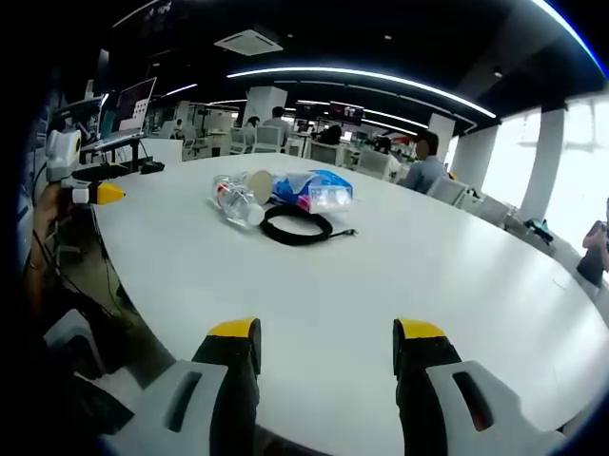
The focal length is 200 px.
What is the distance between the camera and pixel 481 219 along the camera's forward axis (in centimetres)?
94.6

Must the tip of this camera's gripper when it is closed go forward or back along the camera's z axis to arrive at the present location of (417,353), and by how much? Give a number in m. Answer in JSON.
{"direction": "back", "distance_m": 0.060}

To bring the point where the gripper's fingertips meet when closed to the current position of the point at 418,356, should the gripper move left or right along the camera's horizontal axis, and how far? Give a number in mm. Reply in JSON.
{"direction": "right", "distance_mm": 29}

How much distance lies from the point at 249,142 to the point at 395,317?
395.0 centimetres

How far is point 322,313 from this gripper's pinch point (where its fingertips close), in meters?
0.077

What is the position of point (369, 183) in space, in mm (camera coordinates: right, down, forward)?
(223, -227, 917)

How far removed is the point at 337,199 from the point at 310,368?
29.6 cm

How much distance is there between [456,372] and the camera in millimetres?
49

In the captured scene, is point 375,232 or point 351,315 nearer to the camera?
point 351,315

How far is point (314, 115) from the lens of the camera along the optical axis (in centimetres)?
354.7

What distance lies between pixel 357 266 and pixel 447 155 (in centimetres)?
634.0

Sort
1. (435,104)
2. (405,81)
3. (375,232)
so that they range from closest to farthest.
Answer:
(375,232) → (405,81) → (435,104)

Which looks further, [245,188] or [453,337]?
[245,188]

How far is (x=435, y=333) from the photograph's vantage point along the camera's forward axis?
0.079 metres

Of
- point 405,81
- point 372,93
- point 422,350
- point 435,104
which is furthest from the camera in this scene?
point 372,93

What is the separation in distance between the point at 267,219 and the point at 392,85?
5.432 meters

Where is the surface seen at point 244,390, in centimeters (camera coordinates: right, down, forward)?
(-3.0, 6.0, 5.4)

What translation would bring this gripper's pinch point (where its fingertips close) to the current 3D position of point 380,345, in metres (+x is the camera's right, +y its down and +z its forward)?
(0.046, 0.057, 0.043)

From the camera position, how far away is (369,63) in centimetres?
297.2

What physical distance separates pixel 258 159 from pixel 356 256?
84.3 centimetres

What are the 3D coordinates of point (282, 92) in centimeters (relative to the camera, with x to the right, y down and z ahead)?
(-125.1, -433.9, 509.7)

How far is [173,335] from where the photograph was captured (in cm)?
12.3

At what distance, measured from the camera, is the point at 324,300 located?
0.706 ft

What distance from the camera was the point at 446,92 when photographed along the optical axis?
9.257 ft

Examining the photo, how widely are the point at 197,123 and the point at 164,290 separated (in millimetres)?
6617

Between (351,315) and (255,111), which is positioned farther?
(255,111)

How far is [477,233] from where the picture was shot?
638 mm
